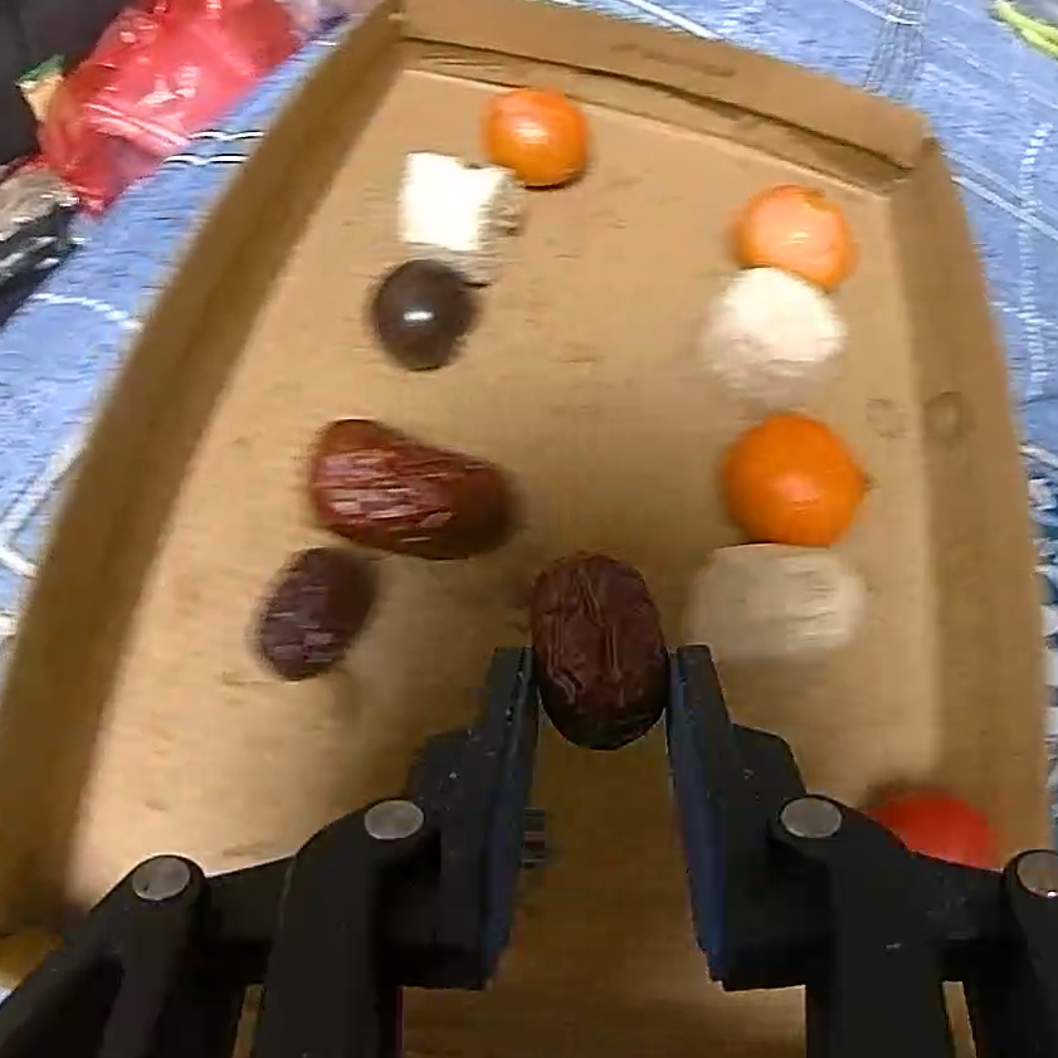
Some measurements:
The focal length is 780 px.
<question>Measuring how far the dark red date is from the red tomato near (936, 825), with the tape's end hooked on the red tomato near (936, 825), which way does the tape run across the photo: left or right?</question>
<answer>left</answer>
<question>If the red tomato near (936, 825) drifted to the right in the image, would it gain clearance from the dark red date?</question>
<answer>yes</answer>
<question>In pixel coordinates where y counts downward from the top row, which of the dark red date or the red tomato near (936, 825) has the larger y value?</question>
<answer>the red tomato</answer>
